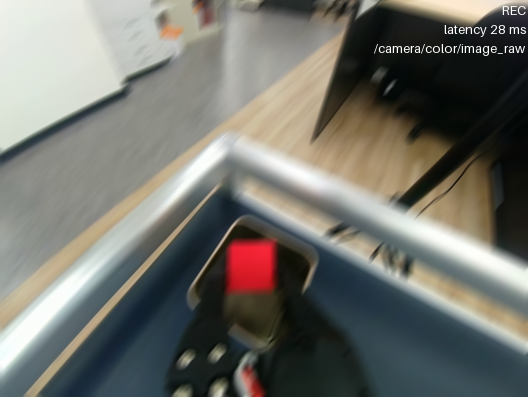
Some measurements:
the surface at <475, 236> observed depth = 96.8 centimetres.
